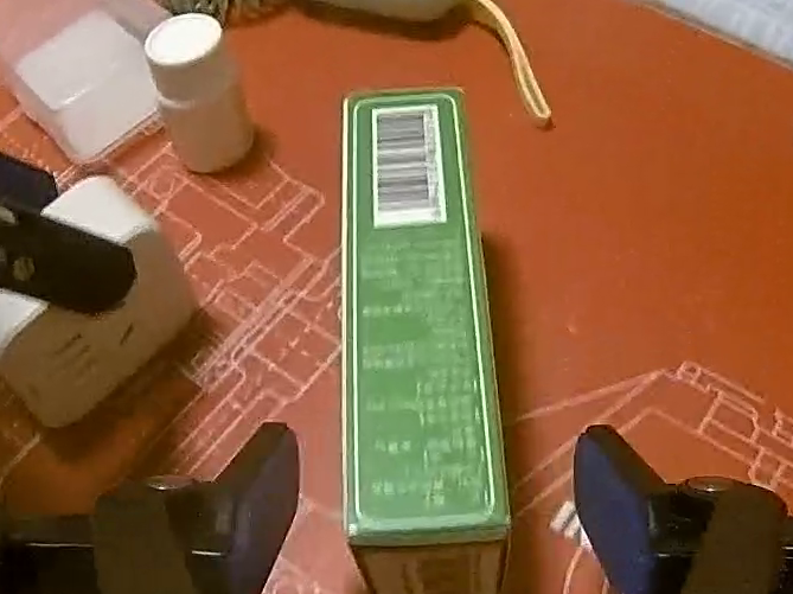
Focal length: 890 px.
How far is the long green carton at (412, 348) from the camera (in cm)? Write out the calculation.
Real size ~ 2.9 cm
Edges: (342, 353), (492, 343)
Size in pixels = sqrt((492 - 342)**2 + (353 - 343)**2) = 150 px
Depth = focal length * real size / size in pixels = 890 * 2.9 / 150 = 17.2 cm
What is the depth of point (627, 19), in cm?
32.0
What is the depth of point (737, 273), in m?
0.249
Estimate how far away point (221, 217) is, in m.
0.273
